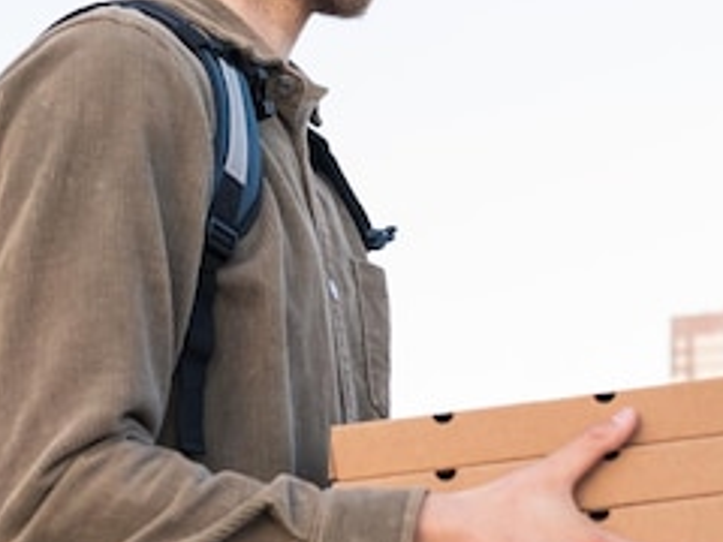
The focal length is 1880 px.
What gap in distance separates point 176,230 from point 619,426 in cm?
37

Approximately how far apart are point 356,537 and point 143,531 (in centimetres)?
15

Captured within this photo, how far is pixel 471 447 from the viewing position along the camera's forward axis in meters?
1.44

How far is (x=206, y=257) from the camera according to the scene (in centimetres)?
151

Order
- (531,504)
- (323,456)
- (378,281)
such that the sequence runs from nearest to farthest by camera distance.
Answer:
(531,504) → (323,456) → (378,281)

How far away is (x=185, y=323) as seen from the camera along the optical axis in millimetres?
1468

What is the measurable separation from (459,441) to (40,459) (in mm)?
316

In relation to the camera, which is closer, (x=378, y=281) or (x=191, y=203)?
(x=191, y=203)

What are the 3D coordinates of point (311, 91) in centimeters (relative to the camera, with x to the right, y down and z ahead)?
(-5, -17, 176)

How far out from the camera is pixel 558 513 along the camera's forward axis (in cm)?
135

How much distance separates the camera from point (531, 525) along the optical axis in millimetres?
1350

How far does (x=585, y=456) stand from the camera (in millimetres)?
1375

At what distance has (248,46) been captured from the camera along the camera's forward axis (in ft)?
5.47

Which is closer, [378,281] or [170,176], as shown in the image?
[170,176]

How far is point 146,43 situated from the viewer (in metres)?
1.50

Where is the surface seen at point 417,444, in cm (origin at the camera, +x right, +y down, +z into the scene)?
(4, 13, 145)

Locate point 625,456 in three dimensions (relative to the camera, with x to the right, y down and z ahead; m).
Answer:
(0.20, 0.14, 1.40)

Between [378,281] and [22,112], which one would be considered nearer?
[22,112]

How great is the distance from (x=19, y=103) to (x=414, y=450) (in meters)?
0.42

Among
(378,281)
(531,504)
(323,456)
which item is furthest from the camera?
(378,281)

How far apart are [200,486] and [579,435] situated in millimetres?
285

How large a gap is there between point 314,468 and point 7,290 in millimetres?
325

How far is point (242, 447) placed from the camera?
1.52 metres
